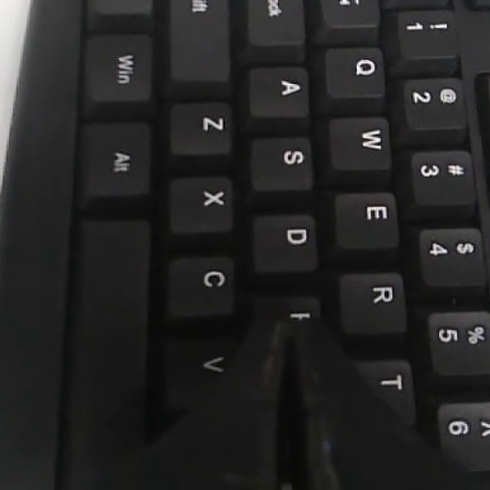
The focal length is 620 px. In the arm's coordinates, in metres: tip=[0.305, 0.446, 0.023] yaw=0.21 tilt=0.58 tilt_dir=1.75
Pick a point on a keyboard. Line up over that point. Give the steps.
Keyboard: at (295, 159)
Going straight down, the gripper lands at: (284, 395)
Offset right in the image ≈ 0.001 m
Offset up in the image ≈ 0.055 m
Image right, in the arm's axes = (cos(yaw), sin(yaw)) = (cos(0.21), sin(0.21)) = (0.978, 0.208)
Image up, in the arm's axes = (-sin(yaw), cos(yaw)) = (-0.208, 0.978)
Move = offset right · image right + offset up · image up = 0.001 · (0.978, 0.208) + 0.055 · (-0.208, 0.978) = (-0.010, 0.054) m
Target = tip + move = (0.305, 0.446) + (-0.010, 0.054) = (0.295, 0.500) m
Length of the move = √((-0.010)² + 0.054²) = 0.055 m
Lined up before the move (within 0.02 m)? 0.055 ≥ 0.02, so no
